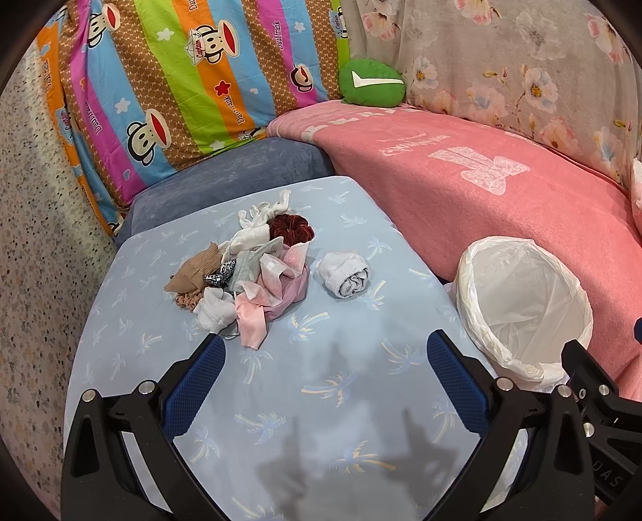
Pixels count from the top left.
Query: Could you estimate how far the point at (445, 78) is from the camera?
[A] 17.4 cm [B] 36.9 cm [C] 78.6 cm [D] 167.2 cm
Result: C
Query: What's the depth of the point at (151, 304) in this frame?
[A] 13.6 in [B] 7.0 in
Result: A
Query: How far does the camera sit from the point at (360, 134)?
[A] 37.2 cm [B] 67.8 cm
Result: B
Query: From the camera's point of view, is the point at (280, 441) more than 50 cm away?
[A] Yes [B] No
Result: B
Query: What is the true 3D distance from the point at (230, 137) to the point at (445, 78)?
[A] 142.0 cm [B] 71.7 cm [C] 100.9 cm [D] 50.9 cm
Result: C
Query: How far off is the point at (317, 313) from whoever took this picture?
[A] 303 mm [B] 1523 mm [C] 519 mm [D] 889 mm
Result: A
